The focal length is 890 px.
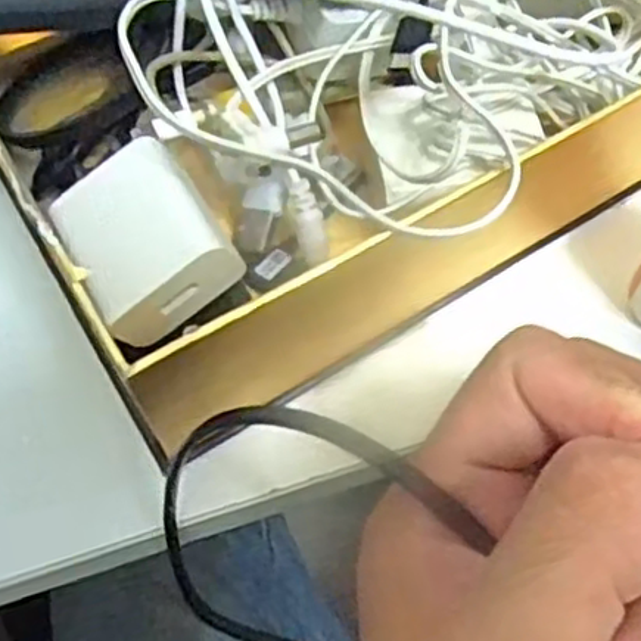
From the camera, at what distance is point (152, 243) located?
23.8 centimetres

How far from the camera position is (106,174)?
9.74 inches

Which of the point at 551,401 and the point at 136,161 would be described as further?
the point at 136,161

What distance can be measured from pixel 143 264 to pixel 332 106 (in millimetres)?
80

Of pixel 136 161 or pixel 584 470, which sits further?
pixel 136 161

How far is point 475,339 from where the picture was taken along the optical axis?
26.5 centimetres

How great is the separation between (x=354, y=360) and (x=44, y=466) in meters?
0.103

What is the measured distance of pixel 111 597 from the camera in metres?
0.507

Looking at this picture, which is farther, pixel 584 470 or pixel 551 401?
pixel 551 401

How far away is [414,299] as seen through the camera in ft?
0.867

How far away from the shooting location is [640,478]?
13.0 centimetres

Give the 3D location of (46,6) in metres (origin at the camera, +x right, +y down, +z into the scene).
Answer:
(-0.076, -0.088, 0.250)

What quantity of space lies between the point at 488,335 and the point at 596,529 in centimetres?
13.9

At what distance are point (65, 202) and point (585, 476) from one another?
170 millimetres

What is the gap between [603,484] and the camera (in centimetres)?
13.0

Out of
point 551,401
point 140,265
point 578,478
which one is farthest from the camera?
point 140,265

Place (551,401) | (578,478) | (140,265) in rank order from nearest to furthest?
(578,478), (551,401), (140,265)

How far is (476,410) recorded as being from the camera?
0.560 ft

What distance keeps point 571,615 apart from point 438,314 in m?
0.144

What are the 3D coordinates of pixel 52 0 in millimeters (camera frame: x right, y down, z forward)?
(-75, -90, 251)

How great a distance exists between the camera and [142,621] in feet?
1.653

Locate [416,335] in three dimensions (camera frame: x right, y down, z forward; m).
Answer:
(0.029, 0.004, 0.264)

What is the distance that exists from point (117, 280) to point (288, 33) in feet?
0.322
